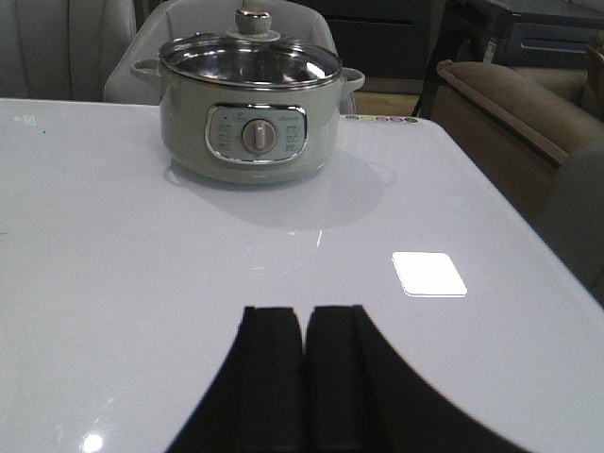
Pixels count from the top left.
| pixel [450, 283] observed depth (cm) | 48 |
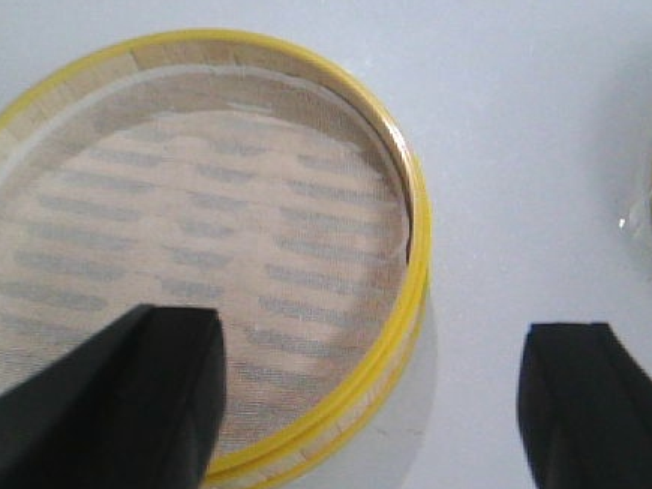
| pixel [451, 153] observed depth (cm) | 41 |
